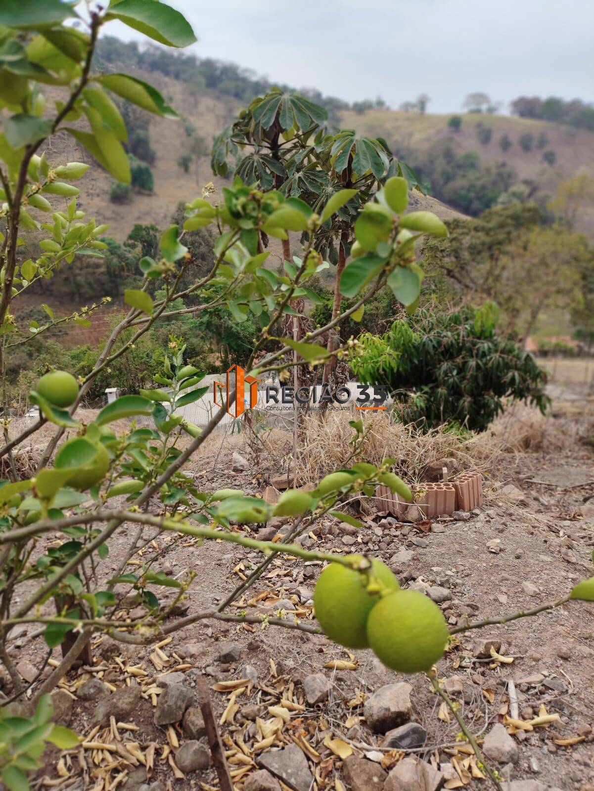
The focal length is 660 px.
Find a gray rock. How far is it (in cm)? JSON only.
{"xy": [388, 707], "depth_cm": 123.0}
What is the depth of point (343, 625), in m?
0.772
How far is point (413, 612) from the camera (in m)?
0.739
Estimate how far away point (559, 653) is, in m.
1.437
